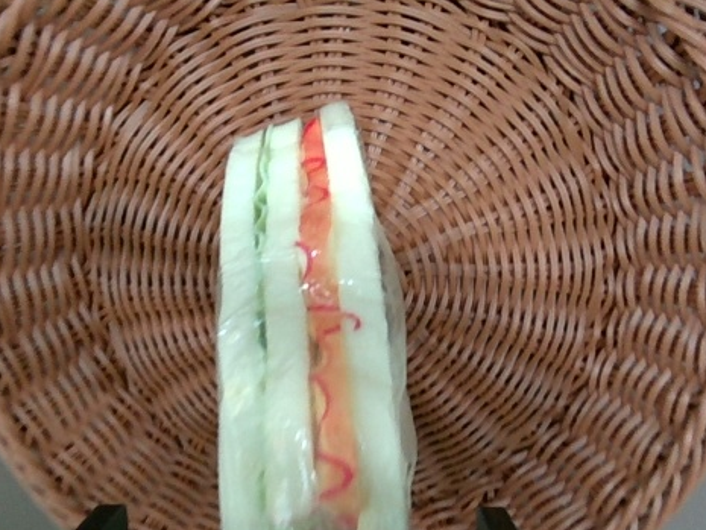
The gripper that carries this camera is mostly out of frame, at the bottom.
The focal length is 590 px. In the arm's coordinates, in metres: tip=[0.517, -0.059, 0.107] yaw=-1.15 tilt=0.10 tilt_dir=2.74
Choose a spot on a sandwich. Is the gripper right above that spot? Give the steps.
Sandwich: pixel (308, 365)
Going straight down, the gripper lands at: (306, 515)
Offset right in the picture ≈ 0.001 m
Offset up in the picture ≈ 0.041 m
Picture right, in the arm's axes = (cos(yaw), sin(yaw)) = (cos(-1.15), sin(-1.15)) = (0.408, -0.913)
Picture up, in the arm's axes = (-sin(yaw), cos(yaw)) = (0.913, 0.408)
Move = offset right · picture right + offset up · picture up = 0.001 · (0.408, -0.913) + 0.041 · (0.913, 0.408) = (0.038, 0.016) m
Target = tip + move = (0.517, -0.059) + (0.038, 0.016) = (0.555, -0.043) m
Length of the move = √(0.038² + 0.016²) = 0.041 m
Lined up (within 0.02 m)? 0.041 ≥ 0.02, so no
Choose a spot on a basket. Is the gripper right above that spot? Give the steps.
Basket: pixel (589, 257)
Going straight down, the gripper lands at: (306, 515)
Offset right in the picture ≈ 0.103 m
Offset up in the picture ≈ 0.060 m
Picture right, in the arm's axes = (cos(yaw), sin(yaw)) = (cos(-1.15), sin(-1.15)) = (0.408, -0.913)
Picture up, in the arm's axes = (-sin(yaw), cos(yaw)) = (0.913, 0.408)
Move = offset right · picture right + offset up · picture up = 0.103 · (0.408, -0.913) + 0.060 · (0.913, 0.408) = (0.097, -0.070) m
Target = tip + move = (0.517, -0.059) + (0.097, -0.070) = (0.614, -0.129) m
Length of the move = √(0.097² + (-0.070)²) = 0.120 m
Lined up (within 0.02 m)? 0.120 ≥ 0.02, so no
